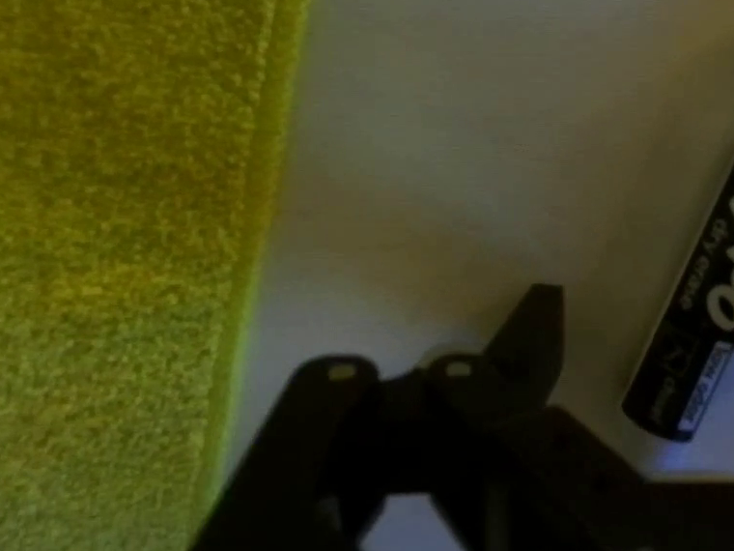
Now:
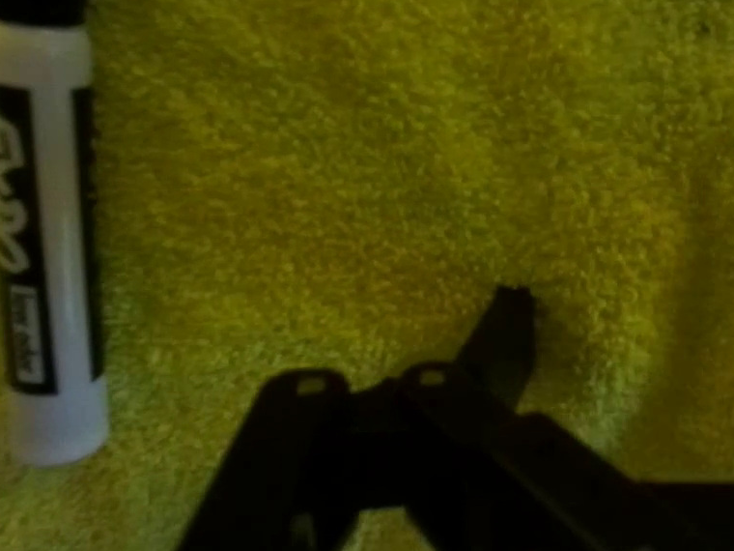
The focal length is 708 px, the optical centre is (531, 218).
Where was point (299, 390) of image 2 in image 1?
on the gripper
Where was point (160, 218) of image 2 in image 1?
out of view
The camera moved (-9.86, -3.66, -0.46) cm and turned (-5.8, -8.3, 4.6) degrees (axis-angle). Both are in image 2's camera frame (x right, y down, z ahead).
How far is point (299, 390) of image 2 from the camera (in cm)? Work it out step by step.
Match in image 1: it moves with the camera, so can't triangulate
Estimated depth ≈ 11.1 cm
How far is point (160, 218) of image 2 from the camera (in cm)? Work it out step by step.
Match in image 1: out of view, so can't triangulate
Estimated depth ≈ 14.7 cm
